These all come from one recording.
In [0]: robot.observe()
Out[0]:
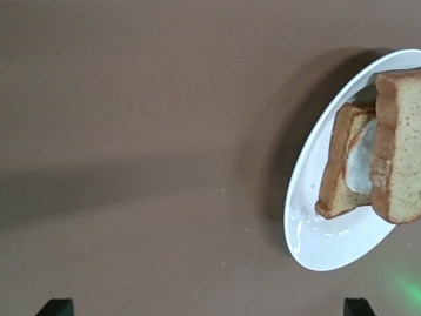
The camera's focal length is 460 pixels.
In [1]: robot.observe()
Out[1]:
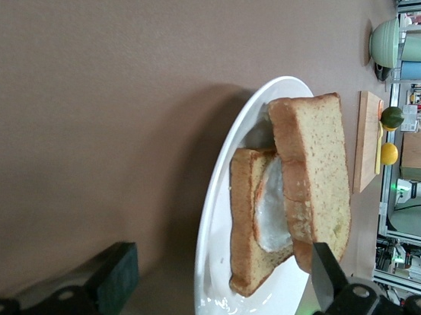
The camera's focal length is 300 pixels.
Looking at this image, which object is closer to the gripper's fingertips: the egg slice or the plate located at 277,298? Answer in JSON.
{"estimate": "egg slice"}

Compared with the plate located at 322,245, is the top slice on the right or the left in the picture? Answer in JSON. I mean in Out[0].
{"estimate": "right"}

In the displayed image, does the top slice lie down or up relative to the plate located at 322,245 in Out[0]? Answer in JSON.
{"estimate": "up"}

